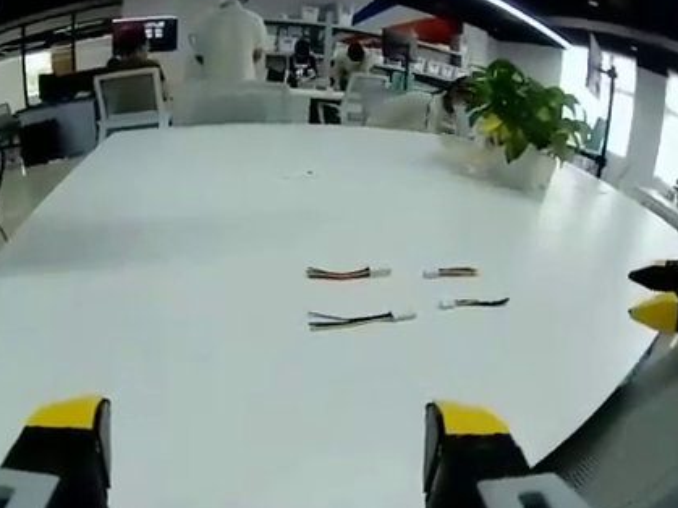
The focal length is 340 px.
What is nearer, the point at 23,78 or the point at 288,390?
the point at 288,390

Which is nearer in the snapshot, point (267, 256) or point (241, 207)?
point (267, 256)

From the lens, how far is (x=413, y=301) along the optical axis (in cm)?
33.6

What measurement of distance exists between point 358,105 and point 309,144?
241.9cm

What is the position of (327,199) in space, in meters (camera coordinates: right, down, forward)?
(-0.017, -0.086, 0.544)

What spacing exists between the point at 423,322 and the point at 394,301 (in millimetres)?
38

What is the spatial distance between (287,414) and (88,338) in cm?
17.4

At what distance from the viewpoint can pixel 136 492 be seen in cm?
13.1

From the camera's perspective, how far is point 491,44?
17.602 feet

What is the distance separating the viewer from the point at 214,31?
6.605 feet

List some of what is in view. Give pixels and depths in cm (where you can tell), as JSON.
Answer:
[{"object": "big white table", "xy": [212, 217], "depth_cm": 43.7}, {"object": "potted plant", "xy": [516, 123], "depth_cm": 72.3}, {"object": "multicolour cable", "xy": [360, 321]}]

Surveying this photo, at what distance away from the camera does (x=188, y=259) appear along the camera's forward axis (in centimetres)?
34.3

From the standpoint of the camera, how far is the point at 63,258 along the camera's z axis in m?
0.303

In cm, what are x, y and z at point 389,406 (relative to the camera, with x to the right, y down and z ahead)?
(3.9, 10.6, 22.3)

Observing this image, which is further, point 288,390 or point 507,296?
point 507,296

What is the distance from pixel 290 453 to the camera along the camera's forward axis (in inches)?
7.09

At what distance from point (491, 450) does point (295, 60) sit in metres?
5.264

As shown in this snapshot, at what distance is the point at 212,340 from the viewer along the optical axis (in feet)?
0.820
